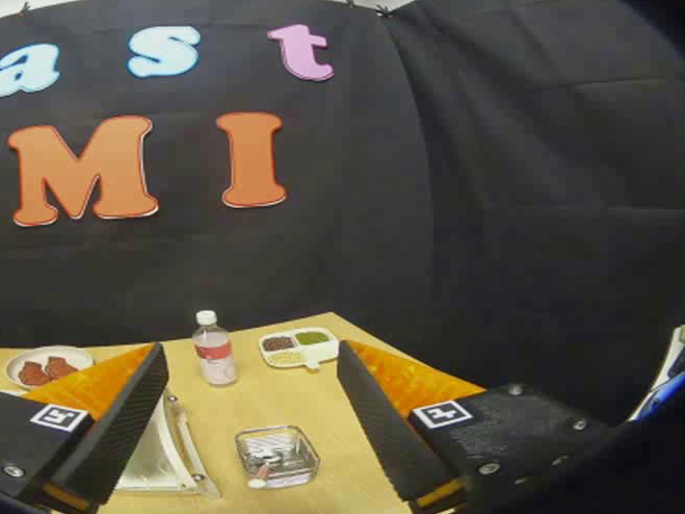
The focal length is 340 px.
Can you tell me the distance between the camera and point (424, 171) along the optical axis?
925 millimetres

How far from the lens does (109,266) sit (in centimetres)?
62.1

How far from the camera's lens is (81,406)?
0.070 metres

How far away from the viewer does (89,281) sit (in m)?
0.604

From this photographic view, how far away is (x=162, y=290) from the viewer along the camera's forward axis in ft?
2.260

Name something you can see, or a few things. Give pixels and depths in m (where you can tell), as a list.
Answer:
- pale wooden table (248, 409): 0.464 m
- white divided tray (300, 348): 0.638 m
- silvery metal dish rack (163, 458)
- red label (215, 351): 0.473 m
- small clear glass basket-like dish (279, 455)

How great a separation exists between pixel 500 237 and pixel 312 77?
673 mm

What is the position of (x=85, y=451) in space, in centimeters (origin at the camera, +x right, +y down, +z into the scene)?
(-5.5, 5.7, 5.1)

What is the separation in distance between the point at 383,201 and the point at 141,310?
0.683 m

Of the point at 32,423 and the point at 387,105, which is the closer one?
the point at 32,423

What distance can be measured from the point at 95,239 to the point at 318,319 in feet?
1.855

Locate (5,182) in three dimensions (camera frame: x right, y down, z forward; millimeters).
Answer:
(-728, -181, 458)

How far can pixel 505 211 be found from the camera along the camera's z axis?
0.796m

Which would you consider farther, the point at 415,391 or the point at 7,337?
the point at 7,337

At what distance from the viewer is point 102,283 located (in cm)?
61.9

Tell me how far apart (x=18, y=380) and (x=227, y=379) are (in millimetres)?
427

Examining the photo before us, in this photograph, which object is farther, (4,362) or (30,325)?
(30,325)

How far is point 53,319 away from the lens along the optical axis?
57.0cm
